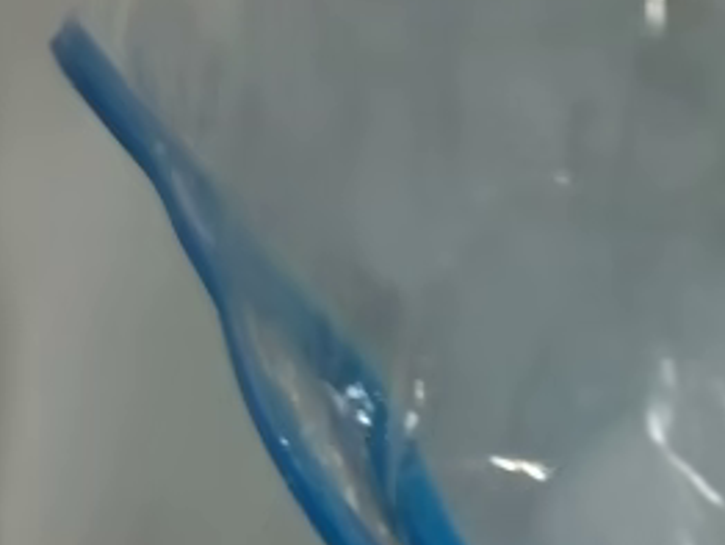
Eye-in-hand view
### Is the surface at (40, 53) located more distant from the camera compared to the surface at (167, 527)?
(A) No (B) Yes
B

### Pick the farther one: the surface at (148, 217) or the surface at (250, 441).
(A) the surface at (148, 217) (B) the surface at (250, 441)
A

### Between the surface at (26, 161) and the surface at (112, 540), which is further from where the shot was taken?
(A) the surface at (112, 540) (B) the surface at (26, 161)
B

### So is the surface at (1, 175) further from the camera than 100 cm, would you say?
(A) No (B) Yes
A

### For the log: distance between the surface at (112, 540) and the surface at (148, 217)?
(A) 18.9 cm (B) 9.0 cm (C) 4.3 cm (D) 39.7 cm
B

